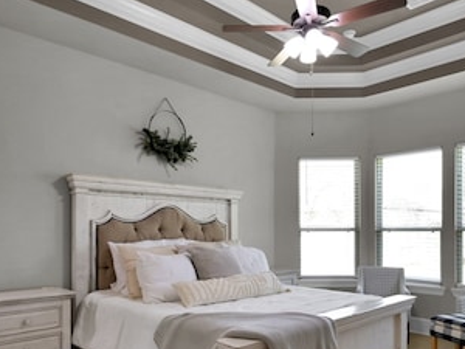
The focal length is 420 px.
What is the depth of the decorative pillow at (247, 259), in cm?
360.9
